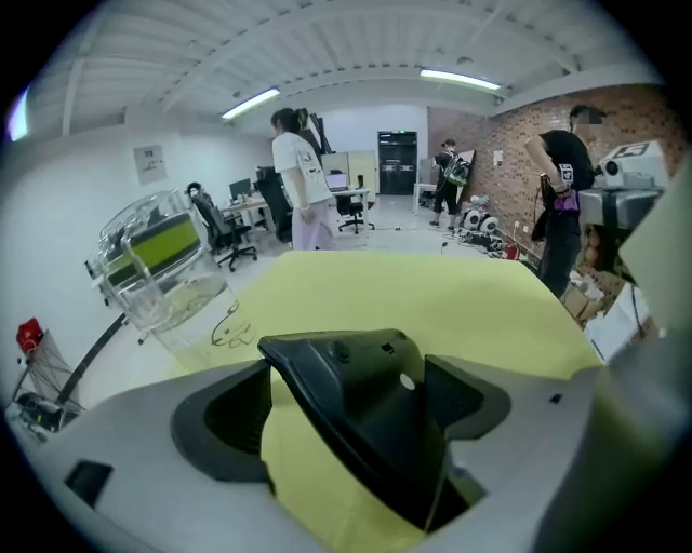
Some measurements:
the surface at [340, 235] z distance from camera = 278.7 cm
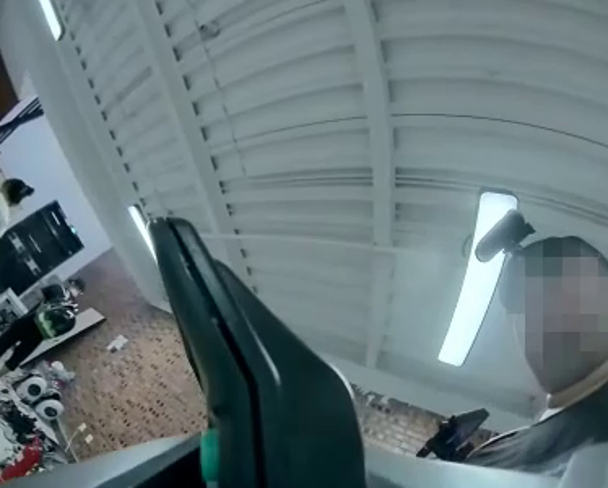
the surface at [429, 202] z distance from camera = 165.6 cm
